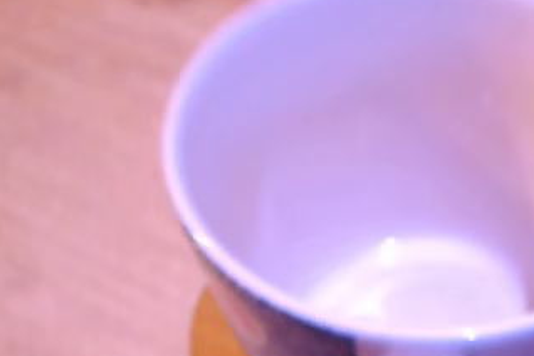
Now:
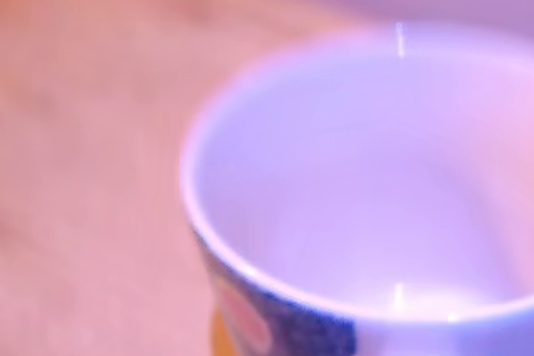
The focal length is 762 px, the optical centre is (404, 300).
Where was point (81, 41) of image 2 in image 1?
[54, 15]
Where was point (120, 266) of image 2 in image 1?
[94, 242]
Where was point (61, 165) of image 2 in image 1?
[32, 139]
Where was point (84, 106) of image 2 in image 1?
[57, 81]
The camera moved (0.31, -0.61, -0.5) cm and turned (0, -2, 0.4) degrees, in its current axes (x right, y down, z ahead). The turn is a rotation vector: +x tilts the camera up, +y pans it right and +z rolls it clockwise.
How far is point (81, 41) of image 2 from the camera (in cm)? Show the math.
In image 1: (54, 15)
Lens distortion: small
With the camera's turn undone = (54, 15) rotated by (0, 2, -0.4) degrees = (84, 22)
Shift in y = 22 − 41 = -19 px
Pixels from centre = 22 − 300 = -278 px
Depth = (focal length × move down − pixels from centre × move ahead) / shift = (762 × (-0.61) − (-278) × (-0.5)) / (-19) = (-464.82 − 139) / (-19) = -603.82 / (-19) = 31.8 cm
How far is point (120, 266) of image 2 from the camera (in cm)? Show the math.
In image 1: (94, 242)
Lens distortion: small
With the camera's turn undone = (94, 242) rotated by (0, 2, -0.4) degrees = (124, 245)
Shift in y = 245 − 266 = -21 px
Pixels from centre = 245 − 300 = -55 px
Depth = (focal length × move down − pixels from centre × move ahead) / shift = (762 × (-0.61) − (-55) × (-0.5)) / (-21) = (-464.82 − 27.5) / (-21) = -492.32 / (-21) = 23.4 cm
